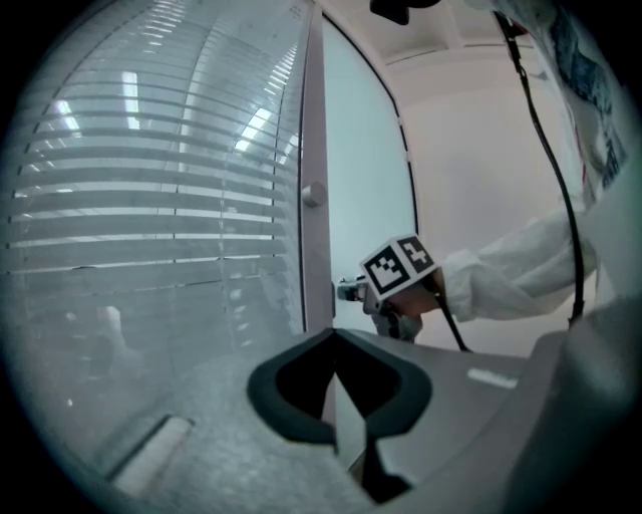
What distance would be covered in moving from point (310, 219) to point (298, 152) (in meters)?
0.089

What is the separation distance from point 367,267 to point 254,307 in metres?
0.163

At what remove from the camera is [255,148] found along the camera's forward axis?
0.431 ft

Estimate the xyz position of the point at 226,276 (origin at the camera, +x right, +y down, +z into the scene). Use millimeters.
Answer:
(-84, 20, 116)

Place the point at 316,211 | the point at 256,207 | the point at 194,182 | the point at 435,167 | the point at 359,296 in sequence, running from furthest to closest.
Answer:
the point at 435,167 → the point at 359,296 → the point at 316,211 → the point at 256,207 → the point at 194,182

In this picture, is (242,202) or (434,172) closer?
(242,202)

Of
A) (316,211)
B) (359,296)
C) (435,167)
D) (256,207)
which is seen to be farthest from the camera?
(435,167)

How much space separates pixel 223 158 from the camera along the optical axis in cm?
11.2

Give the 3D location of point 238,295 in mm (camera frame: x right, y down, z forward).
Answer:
(-76, 38, 122)

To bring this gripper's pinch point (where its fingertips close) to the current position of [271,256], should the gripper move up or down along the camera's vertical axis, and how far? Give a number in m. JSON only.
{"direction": "up", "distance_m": 0.050}

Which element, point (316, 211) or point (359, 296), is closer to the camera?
point (316, 211)

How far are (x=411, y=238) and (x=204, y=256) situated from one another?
253mm

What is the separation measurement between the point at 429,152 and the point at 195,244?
123.0cm

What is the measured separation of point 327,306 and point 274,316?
0.076 meters

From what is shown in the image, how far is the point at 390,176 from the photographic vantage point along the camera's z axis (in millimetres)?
599

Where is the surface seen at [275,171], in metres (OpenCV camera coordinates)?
(-0.053, -0.089, 0.149)

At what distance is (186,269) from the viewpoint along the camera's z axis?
0.093 meters

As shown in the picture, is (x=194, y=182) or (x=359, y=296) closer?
(x=194, y=182)

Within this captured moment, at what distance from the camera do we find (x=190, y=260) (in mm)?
96

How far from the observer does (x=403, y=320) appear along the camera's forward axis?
0.732 feet

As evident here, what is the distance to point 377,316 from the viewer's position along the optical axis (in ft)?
0.772

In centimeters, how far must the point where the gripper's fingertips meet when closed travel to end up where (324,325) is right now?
9.2

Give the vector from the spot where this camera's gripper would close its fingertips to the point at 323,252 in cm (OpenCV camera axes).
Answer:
(-0.9, -5.4, 8.3)

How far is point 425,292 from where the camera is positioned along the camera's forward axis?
0.192 m

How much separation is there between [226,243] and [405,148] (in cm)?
114.2

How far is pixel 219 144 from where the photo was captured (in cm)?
10.7

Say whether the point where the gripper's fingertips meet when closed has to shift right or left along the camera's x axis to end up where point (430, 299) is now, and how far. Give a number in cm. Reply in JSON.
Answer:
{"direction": "right", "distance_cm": 15.0}
